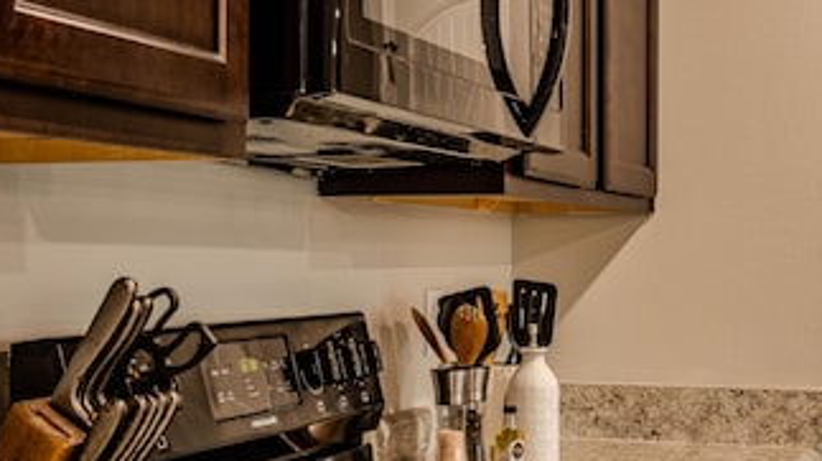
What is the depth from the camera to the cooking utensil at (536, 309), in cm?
224.4
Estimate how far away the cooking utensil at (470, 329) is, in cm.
217.6
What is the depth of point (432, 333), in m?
2.18
